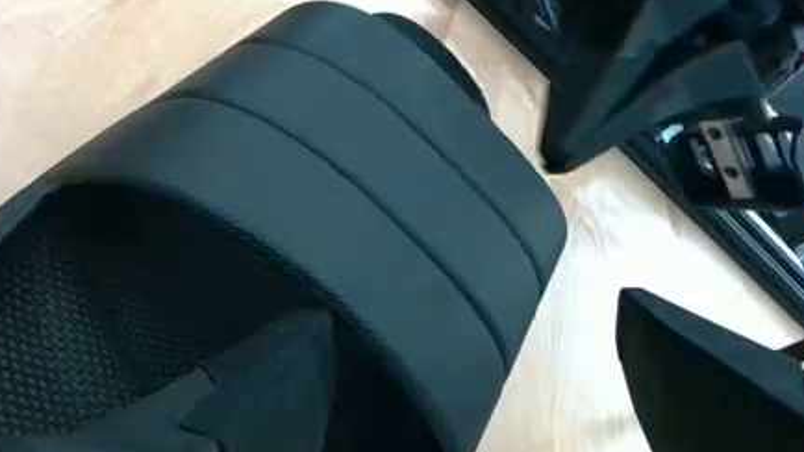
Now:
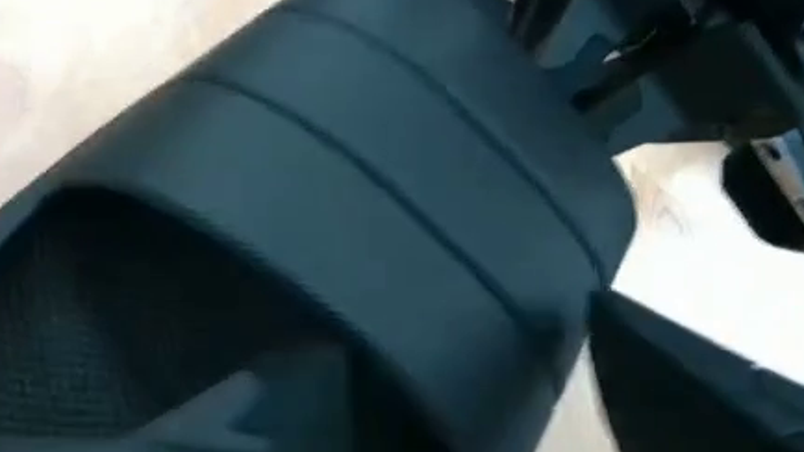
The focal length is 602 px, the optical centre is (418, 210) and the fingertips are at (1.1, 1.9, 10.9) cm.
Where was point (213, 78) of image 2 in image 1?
[207, 96]
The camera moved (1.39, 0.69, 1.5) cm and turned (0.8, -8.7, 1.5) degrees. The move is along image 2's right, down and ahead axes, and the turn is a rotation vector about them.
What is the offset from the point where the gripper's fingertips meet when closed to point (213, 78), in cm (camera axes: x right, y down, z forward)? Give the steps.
In image 1: (207, 96)
Lens distortion: small
Without the rotation = (207, 96) rotated by (-0.8, 8.7, -1.5) degrees = (303, 113)
Disparity in x = 303 - 213 = 90 px
Pixels from centre = 303 - 418 = -115 px
Depth = (focal length * move right - pixels from centre * move ahead) / disparity = (602 * 1.39 - (-115) * 1.5) / 90 = (836.78 - (-172.5)) / 90 = 1009.28 / 90 = 11.2 cm
Right of the camera = (x - centre x) * depth / focal length = (213 - 418) * 11.2 / 602 = -3.8 cm
Down from the camera = (y - centre y) * depth / focal length = (78 - 210) * 11.2 / 602 = -2.5 cm
From the fingertips = (right, down, depth) - fingertips = (-3.8, -2.5, 11.2) - (1.1, 1.9, 10.9) = (-4.9, -4.4, 0.3) cm
Between the fingers? no
